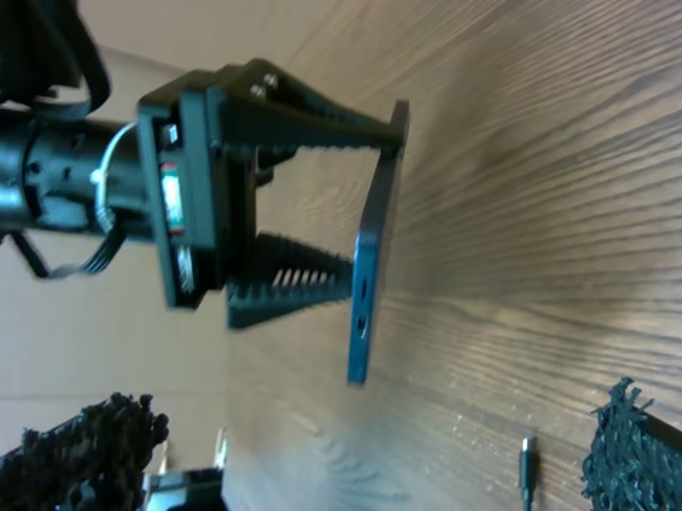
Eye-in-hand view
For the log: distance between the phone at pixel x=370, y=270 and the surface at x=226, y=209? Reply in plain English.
About 0.084 m apart.
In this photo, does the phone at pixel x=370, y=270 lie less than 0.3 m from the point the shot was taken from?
Yes
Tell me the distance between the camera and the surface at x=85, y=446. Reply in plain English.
It's roughly 0.077 m from the lens.
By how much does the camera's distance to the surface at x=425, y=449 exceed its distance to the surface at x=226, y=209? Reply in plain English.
By about 0.149 m.
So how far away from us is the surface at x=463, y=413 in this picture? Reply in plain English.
The camera is 0.316 m from the surface at x=463, y=413.
